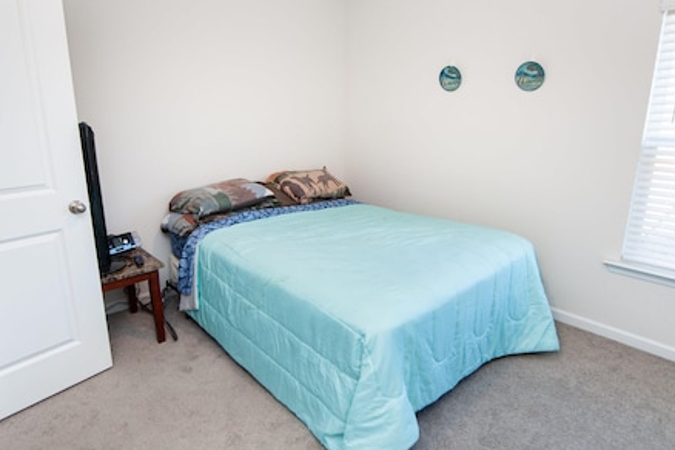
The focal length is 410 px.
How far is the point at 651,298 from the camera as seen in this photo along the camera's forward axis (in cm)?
234

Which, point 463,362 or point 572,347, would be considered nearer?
point 463,362

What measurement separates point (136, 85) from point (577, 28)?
2.74m

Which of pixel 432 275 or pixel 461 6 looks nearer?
pixel 432 275

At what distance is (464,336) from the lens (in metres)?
1.92

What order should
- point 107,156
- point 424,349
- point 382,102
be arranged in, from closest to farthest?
point 424,349 → point 107,156 → point 382,102

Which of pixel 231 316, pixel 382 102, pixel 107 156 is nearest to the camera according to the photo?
pixel 231 316

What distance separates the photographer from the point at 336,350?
1572mm

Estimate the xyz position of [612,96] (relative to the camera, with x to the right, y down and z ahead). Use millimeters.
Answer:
(1549, -729, 2274)

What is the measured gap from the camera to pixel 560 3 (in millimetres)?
2364

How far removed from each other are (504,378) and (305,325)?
1174 mm

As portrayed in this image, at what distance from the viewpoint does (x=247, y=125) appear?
3.22 meters

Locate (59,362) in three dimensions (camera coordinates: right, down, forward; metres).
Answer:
(-1.35, 0.66, 1.98)

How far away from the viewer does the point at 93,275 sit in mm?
2015

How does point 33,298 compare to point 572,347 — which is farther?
point 572,347

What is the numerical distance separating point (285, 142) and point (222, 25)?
1032mm

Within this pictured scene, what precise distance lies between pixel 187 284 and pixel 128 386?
649 millimetres

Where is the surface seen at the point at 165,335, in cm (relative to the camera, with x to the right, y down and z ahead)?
(-105, 67, 249)

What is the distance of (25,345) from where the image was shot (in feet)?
6.10

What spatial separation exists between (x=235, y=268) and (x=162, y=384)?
682 mm

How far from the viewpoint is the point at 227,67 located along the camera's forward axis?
9.85ft

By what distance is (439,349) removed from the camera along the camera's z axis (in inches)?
69.8

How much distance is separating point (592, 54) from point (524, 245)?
1.16 m
